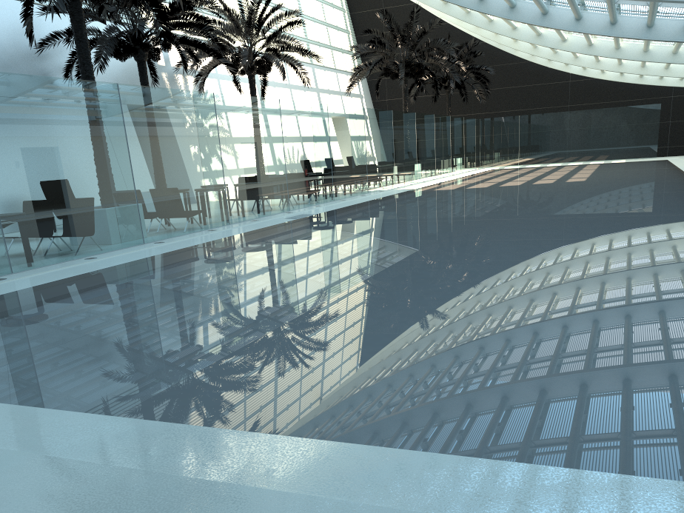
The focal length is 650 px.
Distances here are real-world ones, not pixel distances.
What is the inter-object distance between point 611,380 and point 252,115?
1288 cm

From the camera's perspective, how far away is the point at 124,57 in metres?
18.9

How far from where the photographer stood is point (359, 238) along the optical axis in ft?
35.6

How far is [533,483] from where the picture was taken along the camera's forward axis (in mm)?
2507

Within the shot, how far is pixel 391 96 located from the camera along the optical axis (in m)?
41.4

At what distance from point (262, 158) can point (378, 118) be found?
8228 millimetres

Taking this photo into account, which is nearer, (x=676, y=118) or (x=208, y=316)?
(x=208, y=316)

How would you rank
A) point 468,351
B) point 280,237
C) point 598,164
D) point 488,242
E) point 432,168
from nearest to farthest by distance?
point 468,351 → point 488,242 → point 280,237 → point 432,168 → point 598,164

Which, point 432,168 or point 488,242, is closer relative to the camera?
point 488,242

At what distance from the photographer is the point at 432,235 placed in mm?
10583

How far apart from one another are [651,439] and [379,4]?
4101 centimetres

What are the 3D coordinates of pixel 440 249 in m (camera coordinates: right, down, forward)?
(1.36, -0.08, 9.04)

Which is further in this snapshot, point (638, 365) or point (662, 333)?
point (662, 333)

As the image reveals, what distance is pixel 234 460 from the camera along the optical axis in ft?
9.52

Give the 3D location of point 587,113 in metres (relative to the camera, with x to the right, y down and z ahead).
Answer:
(13.04, -7.44, 36.06)

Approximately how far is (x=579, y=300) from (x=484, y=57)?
3578cm

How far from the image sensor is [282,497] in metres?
2.47

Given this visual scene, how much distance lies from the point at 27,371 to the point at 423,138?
24.7 metres

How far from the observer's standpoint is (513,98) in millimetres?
38682

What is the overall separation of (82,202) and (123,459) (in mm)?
8345

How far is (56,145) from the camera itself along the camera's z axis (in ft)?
33.3

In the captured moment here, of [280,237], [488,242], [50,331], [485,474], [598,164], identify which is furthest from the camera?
[598,164]

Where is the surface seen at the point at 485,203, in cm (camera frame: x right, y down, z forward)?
(338, -121, 1567)
